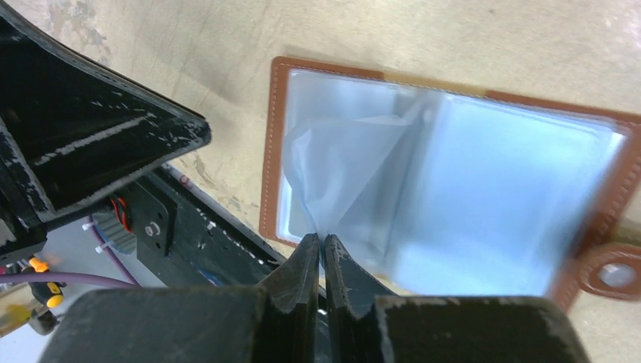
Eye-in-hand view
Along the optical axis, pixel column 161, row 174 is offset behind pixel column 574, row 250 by 14.7 cm.
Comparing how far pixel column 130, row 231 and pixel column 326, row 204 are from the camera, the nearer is pixel column 326, row 204.
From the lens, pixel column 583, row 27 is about 10.9 cm away.
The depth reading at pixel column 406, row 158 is 15.1 cm.
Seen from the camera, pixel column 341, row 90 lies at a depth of 16.1 cm.
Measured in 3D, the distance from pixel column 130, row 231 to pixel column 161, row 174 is 9.2 cm.
